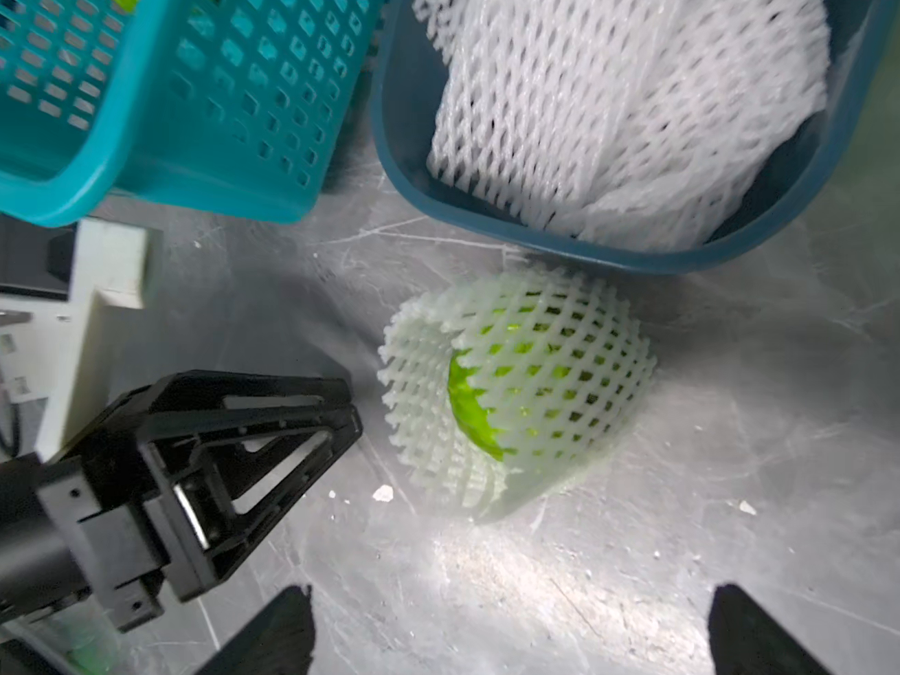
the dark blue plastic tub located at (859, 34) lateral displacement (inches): right 3.7
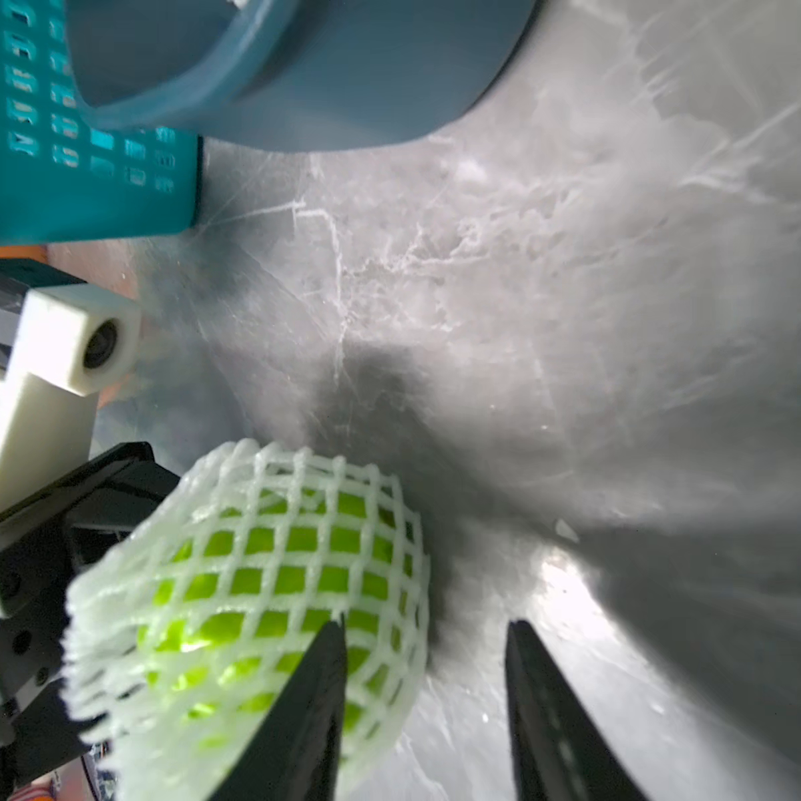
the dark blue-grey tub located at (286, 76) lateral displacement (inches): left 1.0
